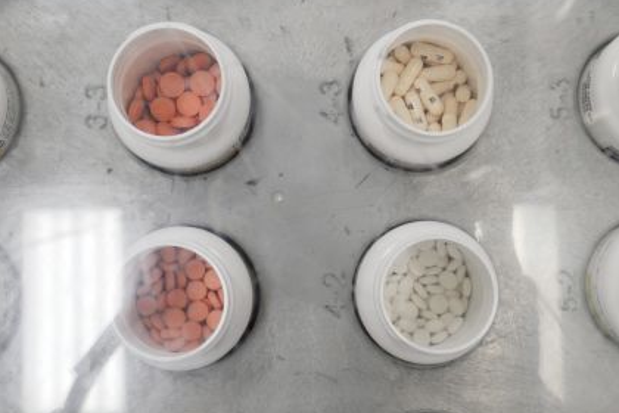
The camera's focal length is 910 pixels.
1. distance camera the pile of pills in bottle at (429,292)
30.8 cm
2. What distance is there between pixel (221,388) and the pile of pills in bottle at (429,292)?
7.8 cm
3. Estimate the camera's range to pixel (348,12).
31.9 cm
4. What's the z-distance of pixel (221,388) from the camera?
31.0 cm
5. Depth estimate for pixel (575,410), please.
31.4 cm
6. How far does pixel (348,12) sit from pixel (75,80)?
9.7 cm
